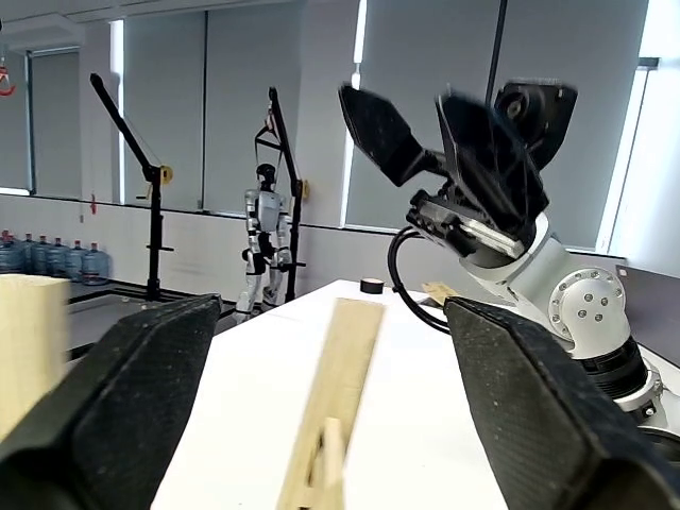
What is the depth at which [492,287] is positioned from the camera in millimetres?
239

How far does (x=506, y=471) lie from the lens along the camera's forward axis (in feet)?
0.215

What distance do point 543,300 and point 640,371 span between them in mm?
100

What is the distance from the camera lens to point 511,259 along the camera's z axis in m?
0.219

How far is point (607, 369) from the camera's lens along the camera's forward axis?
0.796 ft

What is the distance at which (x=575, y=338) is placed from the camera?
9.34 inches

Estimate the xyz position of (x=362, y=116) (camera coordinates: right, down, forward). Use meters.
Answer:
(0.012, -0.087, 0.173)

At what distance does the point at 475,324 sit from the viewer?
81 mm

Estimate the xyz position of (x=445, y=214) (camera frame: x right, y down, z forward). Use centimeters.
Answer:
(7.3, -4.4, 22.2)

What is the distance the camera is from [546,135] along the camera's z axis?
0.168 meters

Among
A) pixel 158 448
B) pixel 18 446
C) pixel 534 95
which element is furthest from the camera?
pixel 534 95

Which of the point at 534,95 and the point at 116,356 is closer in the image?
the point at 116,356

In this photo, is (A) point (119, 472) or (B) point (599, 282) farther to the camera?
(B) point (599, 282)

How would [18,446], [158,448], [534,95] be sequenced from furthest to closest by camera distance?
[534,95], [158,448], [18,446]

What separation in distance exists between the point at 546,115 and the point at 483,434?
0.545 ft

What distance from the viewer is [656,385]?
24.6 centimetres

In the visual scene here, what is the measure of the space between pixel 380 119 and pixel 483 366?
14.6 cm

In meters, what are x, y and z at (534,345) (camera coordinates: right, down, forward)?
(0.039, 0.013, 0.064)

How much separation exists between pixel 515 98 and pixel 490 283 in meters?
0.118

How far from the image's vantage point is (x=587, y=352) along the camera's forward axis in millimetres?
238

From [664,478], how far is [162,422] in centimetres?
8.4

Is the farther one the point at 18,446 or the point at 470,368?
the point at 470,368

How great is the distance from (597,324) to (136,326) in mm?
285
